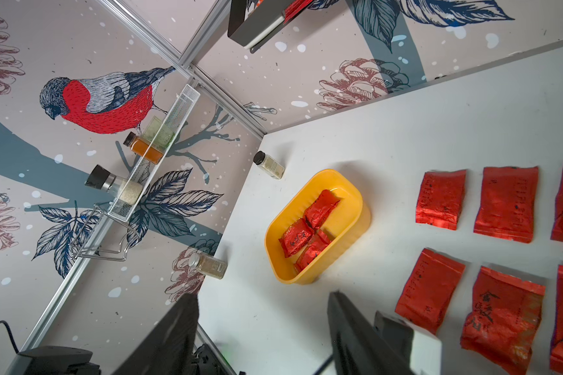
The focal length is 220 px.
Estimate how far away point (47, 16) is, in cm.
61.3
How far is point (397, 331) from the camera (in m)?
0.197
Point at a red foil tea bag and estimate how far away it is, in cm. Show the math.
Location: (504, 220)
Endpoints: (502, 238), (509, 167)
Apparent size = √((509 − 502)² + (238 − 167)²) = 71 px
Actual size ≈ 10.4 cm
Distance from the camera = focal length × actual size / apparent size = 220 × 10.4 / 71 = 32.2 cm
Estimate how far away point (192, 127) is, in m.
0.847
